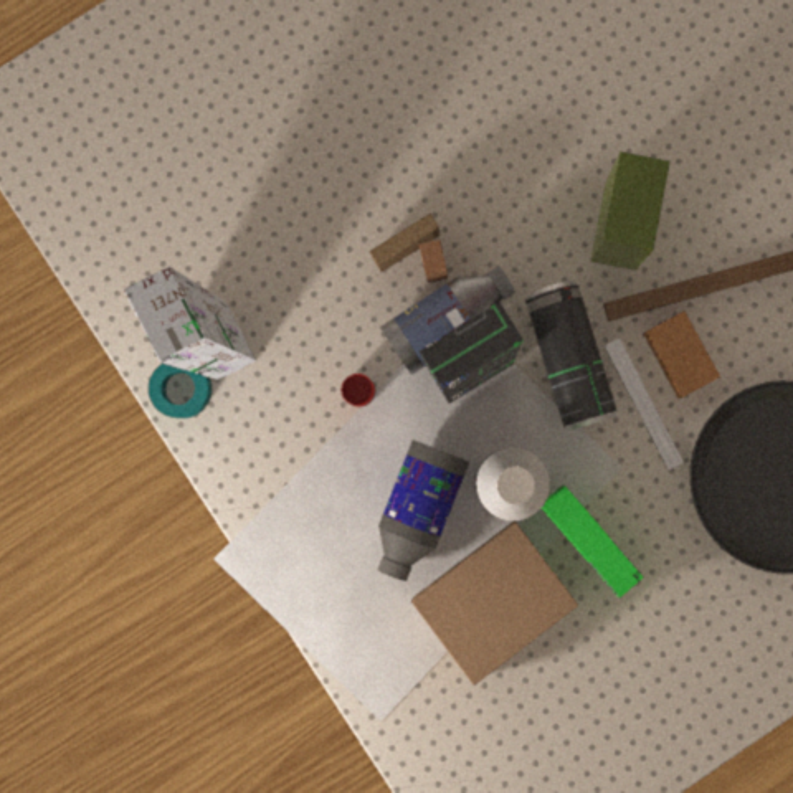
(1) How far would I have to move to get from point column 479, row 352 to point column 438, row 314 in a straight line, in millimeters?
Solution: Around 192mm
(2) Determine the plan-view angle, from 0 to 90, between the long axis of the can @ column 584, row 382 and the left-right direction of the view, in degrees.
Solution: Around 73 degrees
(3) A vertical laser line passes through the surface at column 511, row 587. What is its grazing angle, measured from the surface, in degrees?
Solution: Around 90 degrees
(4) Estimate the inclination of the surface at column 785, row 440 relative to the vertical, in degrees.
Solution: Around 90 degrees
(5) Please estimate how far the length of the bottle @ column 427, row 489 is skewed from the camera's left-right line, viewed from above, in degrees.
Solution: Around 68 degrees
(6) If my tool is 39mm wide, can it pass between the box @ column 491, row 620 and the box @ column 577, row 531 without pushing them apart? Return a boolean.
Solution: False
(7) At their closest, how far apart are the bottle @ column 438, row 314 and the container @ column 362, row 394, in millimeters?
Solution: Around 34mm
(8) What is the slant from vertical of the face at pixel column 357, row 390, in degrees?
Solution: Around 89 degrees
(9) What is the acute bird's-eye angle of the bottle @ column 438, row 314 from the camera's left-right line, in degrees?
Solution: Around 33 degrees
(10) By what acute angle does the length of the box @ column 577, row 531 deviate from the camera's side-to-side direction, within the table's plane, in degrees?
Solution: Around 50 degrees
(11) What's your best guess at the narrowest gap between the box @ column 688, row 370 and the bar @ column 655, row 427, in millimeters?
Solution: Around 23mm
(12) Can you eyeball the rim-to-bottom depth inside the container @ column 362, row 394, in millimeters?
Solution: Around 17mm
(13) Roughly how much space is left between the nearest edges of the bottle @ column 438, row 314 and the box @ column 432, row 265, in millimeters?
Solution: Around 7mm
